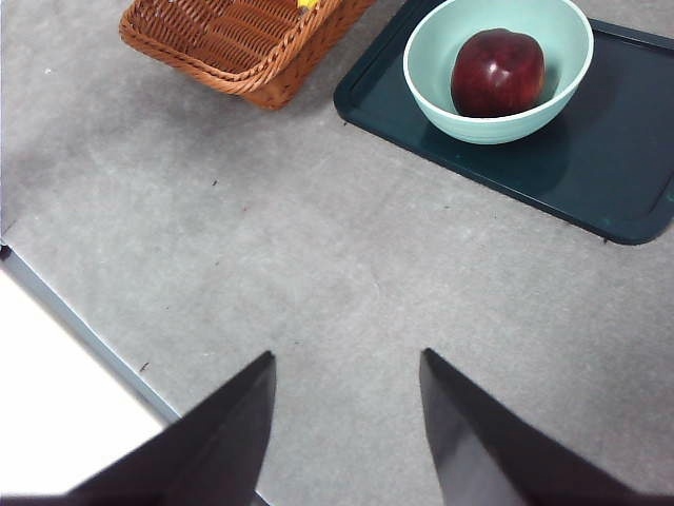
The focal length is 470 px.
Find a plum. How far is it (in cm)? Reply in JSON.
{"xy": [497, 72], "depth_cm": 30.9}
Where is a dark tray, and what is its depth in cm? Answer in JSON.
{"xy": [590, 179], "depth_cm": 32.0}
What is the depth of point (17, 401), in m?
0.365
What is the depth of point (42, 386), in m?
0.365
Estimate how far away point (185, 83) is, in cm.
47.0
